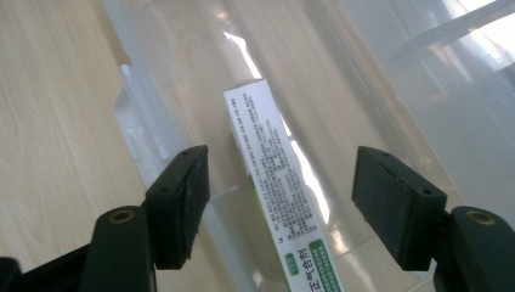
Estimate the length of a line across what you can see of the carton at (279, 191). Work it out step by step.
True size ≈ 2.7 cm
Opposite edges: (260, 199), (304, 183)
Apparent size = √((304 - 260)² + (199 - 183)²) = 47 px
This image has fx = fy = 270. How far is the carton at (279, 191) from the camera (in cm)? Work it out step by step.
Distance from the camera = focal length · true size / apparent size = 270 · 2.7 / 47 = 15.5 cm
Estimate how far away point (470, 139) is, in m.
0.264
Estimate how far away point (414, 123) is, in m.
0.264
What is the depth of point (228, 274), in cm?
23.0
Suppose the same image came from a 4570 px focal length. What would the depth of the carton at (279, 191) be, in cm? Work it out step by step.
Distance from the camera = focal length · true size / apparent size = 4570 · 2.7 / 47 = 262.5 cm
